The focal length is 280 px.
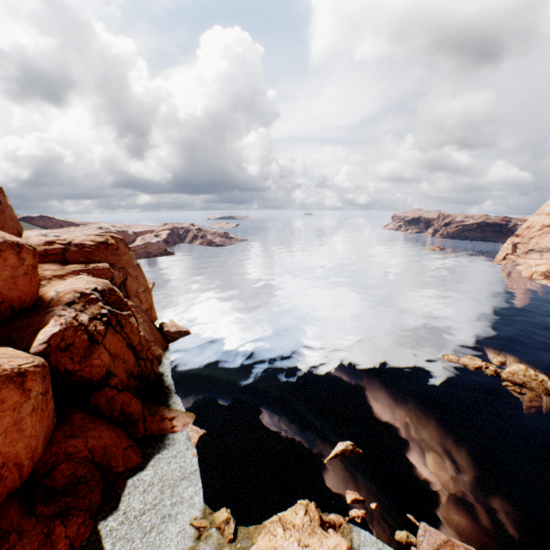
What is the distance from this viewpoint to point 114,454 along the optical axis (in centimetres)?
2556

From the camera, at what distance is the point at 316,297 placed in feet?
244

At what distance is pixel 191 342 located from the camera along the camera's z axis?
51969mm

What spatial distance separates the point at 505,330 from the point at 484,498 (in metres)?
42.4

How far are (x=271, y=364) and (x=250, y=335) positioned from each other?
10.7m

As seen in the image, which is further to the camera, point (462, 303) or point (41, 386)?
point (462, 303)

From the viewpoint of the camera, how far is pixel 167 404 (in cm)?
3584

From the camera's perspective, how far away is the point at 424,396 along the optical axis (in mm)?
37625

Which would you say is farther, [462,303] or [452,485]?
[462,303]

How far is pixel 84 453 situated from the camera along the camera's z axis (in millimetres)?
23797

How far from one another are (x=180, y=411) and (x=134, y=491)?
10.2 metres

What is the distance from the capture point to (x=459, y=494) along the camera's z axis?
25312mm

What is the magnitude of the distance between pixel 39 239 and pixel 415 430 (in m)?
61.2

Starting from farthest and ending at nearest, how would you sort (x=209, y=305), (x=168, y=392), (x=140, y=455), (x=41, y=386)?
1. (x=209, y=305)
2. (x=168, y=392)
3. (x=140, y=455)
4. (x=41, y=386)

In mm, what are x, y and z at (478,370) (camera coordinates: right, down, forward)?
(31826, 15005, 43062)

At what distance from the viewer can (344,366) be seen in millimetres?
44375

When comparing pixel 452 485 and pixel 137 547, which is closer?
pixel 137 547

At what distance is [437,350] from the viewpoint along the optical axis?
160 ft

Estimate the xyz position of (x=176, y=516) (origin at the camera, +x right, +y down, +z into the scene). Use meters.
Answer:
(-8.29, 20.31, 23.17)

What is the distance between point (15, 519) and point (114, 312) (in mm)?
19270

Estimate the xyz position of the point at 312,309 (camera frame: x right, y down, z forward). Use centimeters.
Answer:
(903, 841, 6644)

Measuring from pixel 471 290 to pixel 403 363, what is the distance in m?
50.8

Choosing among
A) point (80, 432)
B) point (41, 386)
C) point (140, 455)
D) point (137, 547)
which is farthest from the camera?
point (140, 455)
